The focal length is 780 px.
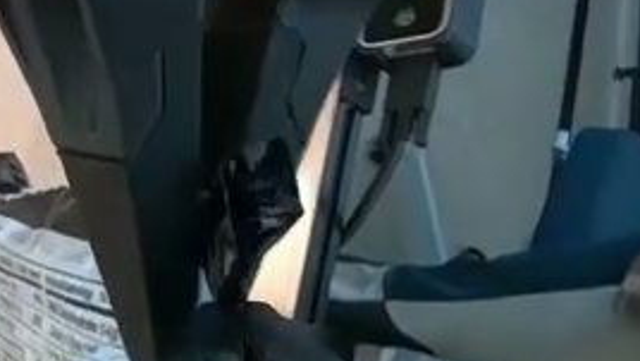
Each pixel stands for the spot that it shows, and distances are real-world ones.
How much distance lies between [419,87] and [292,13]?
0.809 feet

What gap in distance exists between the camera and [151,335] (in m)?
0.108

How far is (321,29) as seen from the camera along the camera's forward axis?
113 millimetres

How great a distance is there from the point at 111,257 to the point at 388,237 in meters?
1.489

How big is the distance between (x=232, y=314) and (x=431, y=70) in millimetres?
263

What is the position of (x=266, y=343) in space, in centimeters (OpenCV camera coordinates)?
(-0.6, 1.9, 9.0)

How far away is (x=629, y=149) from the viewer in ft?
4.156

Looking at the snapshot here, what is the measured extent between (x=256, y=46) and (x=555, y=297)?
877 mm

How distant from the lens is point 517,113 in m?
2.086

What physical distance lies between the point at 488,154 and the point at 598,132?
0.661m

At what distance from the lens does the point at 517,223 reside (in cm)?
204.1

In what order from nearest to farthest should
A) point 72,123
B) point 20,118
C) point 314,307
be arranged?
point 72,123, point 20,118, point 314,307

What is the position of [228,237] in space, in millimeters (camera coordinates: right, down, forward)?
(-13, 8, 107)

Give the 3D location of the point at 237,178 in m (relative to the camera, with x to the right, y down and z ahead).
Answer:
(-0.012, 0.000, 0.108)

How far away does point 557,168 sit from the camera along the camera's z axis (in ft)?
4.331

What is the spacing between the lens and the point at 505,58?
2068 mm

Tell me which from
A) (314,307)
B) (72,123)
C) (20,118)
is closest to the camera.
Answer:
(72,123)

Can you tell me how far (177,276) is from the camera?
4.21 inches

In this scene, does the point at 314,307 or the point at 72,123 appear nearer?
the point at 72,123

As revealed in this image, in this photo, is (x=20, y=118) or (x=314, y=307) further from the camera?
(x=314, y=307)

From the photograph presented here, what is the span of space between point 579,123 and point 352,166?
209.4 cm

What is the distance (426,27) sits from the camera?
34.4 cm
